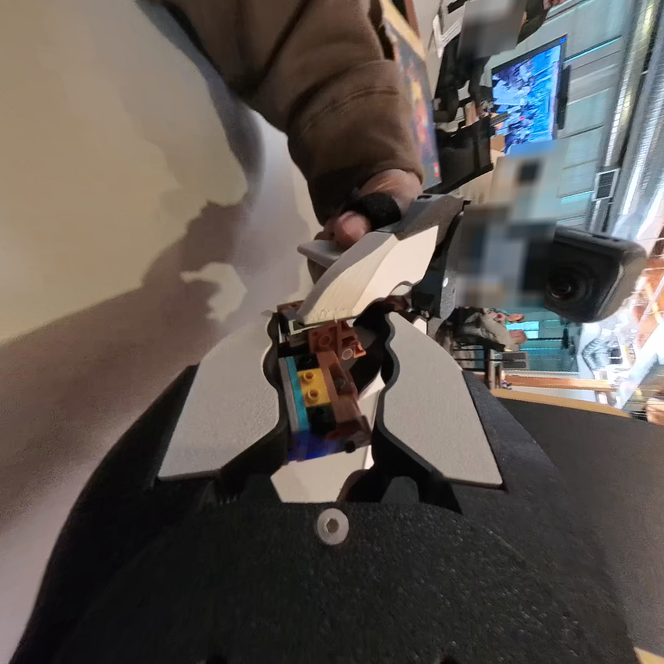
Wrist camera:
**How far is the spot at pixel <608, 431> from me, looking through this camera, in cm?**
approx. 44.6 cm

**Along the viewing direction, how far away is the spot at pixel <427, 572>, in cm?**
approx. 4.5 cm

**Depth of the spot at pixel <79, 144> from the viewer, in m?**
approx. 0.161 m

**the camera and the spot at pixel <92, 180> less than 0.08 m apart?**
no

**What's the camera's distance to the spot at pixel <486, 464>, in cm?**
approx. 6.5 cm

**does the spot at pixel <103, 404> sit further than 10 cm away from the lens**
yes

